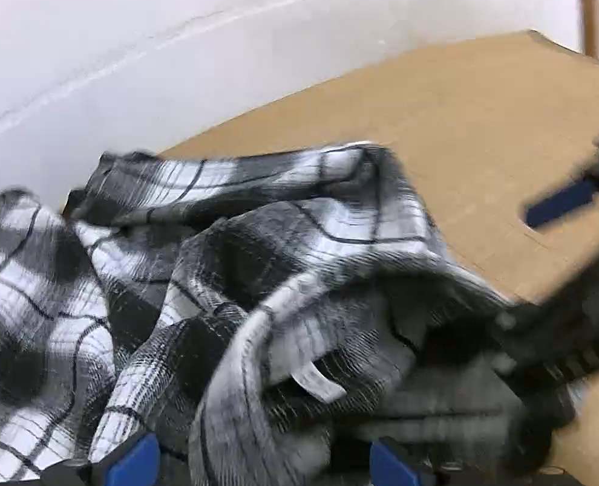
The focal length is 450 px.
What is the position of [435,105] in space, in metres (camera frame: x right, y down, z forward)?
(0.159, -0.167, 0.505)

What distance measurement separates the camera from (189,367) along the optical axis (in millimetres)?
255

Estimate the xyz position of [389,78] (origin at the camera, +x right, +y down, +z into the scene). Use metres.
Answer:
(0.127, -0.235, 0.607)

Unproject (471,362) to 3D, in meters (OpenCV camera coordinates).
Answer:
(0.089, 0.058, 0.216)

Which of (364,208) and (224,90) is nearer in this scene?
(364,208)

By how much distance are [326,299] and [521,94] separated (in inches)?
17.61

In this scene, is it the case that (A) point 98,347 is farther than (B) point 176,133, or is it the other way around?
(B) point 176,133

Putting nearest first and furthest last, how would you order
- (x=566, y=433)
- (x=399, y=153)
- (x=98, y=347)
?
(x=566, y=433)
(x=98, y=347)
(x=399, y=153)

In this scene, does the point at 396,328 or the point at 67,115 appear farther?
the point at 67,115

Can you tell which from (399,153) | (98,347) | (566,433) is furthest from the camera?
(399,153)

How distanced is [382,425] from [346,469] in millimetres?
29

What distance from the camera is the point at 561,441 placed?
0.18 m

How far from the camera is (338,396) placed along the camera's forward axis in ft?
0.70

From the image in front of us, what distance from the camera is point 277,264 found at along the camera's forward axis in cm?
31.6

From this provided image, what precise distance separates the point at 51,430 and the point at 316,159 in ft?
0.98

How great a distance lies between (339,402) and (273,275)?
0.391ft

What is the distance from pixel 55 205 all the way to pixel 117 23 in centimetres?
26.0

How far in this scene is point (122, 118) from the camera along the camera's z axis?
22.46 inches

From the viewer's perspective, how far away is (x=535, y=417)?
0.18 m

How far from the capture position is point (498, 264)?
0.28 meters

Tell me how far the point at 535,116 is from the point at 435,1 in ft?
1.41

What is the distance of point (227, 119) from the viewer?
2.134 feet

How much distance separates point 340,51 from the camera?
2.293 ft
